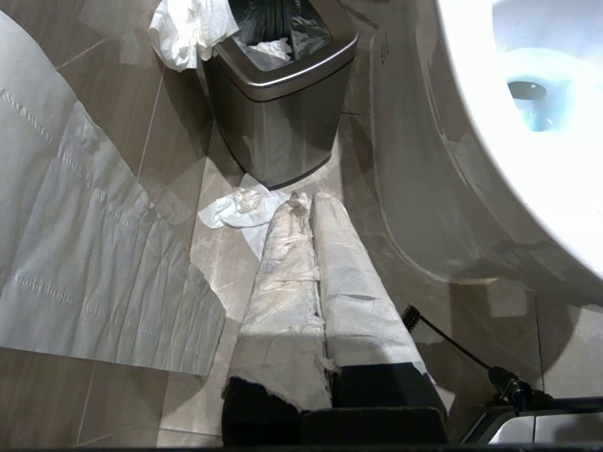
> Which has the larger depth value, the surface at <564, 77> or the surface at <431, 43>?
surface at <564, 77>
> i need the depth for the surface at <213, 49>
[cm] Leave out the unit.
50.8
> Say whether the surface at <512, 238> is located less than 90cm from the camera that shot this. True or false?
True.
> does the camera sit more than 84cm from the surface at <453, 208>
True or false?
False.
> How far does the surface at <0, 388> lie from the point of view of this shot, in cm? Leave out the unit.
25.3
